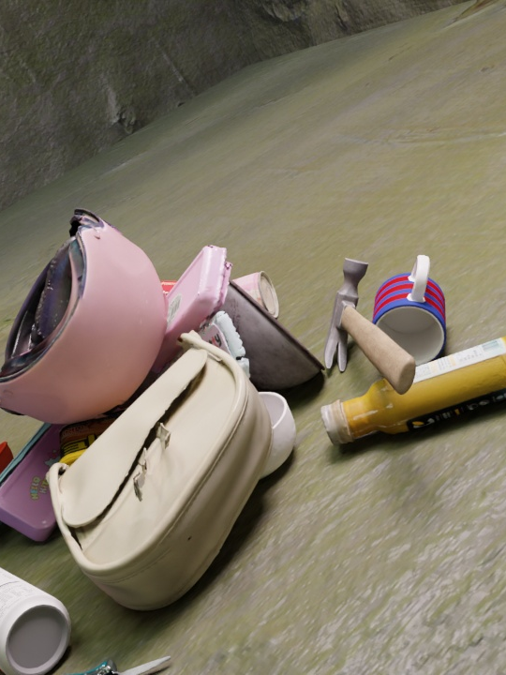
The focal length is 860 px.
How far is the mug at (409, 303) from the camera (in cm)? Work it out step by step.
Opposite edges: (418, 255), (418, 365)
True size: about 11.4 cm
Size in the image = 365 - 255 = 110 px
Distance = focal length * true size / size in the image = 860 * 11.4 / 110 = 89.1 cm
